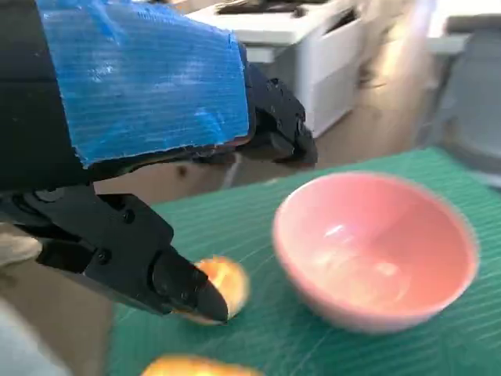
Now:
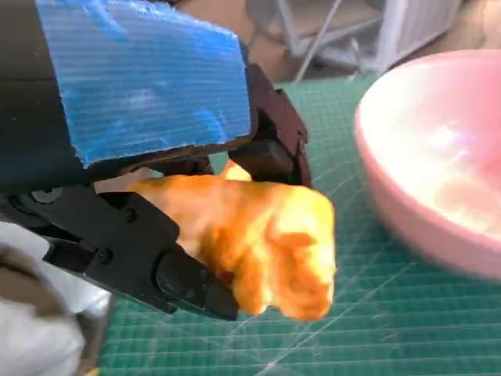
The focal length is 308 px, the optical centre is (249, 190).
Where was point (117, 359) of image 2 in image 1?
out of view
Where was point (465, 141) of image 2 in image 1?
[352, 230]
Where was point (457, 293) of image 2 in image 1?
[362, 345]
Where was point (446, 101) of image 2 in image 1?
[333, 205]
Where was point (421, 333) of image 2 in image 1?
out of view
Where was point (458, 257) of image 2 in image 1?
[348, 321]
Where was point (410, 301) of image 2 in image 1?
[332, 358]
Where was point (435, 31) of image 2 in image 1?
[339, 115]
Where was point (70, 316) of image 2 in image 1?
out of view
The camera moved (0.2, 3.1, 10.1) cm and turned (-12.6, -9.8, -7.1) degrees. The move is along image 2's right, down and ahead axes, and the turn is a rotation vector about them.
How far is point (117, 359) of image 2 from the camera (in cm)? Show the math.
Match in image 1: out of view, so can't triangulate
Depth by eye ≈ 22.8 cm
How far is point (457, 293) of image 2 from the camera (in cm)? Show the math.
Match in image 1: (362, 345)
Lens distortion: small
Without the rotation = (362, 345) rotated by (12.6, 9.8, 7.1) degrees = (397, 291)
Parallax in x = 397 − 457 = -60 px
Pixels from centre = 397 − 249 = 148 px
Depth = (focal length × move right − pixels from centre × move ahead) ÷ parallax = (308 × 0.2 − 148 × 10.1) ÷ (-60) = (61.6 − 1494.8) ÷ (-60) = -1433.2 ÷ (-60) = 23.9 cm
